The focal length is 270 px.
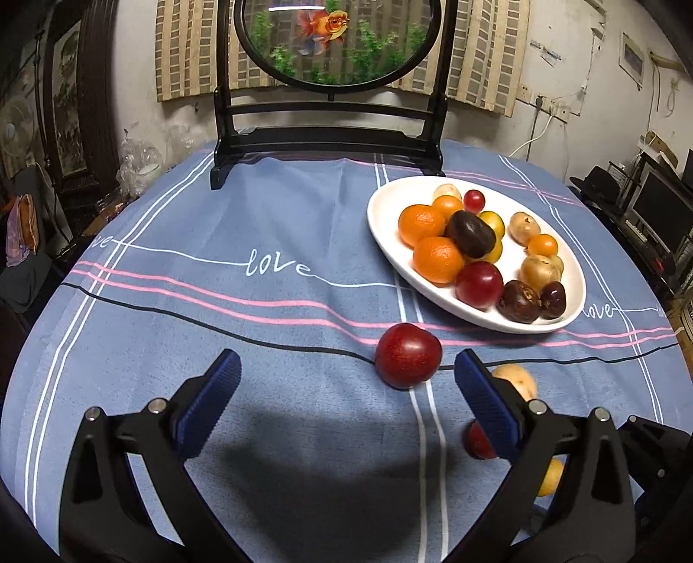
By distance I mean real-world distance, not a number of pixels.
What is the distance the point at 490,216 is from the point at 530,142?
1.062m

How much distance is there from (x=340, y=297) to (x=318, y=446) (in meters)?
0.117

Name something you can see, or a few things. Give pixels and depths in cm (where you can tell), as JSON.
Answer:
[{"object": "white oval plate", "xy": [381, 216], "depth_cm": 26.6}, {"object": "dark red plum", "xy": [408, 354], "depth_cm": 14.4}, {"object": "round goldfish panel", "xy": [333, 39]}]

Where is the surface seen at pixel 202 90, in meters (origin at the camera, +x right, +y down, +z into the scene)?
(-0.566, -0.721, 0.743)

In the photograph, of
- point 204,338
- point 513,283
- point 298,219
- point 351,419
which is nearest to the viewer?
point 351,419

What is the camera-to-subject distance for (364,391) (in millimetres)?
155

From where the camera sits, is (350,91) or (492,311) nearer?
(492,311)

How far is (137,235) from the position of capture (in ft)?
0.778

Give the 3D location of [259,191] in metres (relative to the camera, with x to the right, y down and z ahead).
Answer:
(-0.113, -0.108, 0.322)

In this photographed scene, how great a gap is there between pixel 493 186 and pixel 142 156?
1435mm

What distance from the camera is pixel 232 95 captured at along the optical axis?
32.84 inches

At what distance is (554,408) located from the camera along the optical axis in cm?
14.2

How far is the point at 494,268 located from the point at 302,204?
0.218m

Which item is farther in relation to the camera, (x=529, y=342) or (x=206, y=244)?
(x=206, y=244)

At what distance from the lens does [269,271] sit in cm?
22.0

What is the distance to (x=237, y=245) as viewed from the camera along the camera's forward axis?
0.247m

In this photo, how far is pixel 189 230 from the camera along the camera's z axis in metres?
0.259

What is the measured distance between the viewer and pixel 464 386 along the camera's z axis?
0.097m
